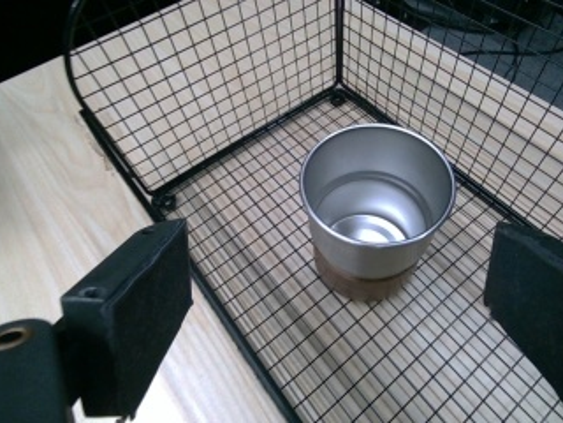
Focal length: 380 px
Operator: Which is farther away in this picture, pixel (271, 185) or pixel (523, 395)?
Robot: Pixel (271, 185)
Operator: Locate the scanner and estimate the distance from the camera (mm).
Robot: Scanner not found
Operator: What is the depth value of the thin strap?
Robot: Not visible
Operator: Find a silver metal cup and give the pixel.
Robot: (377, 200)
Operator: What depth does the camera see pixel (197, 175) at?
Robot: 325 mm
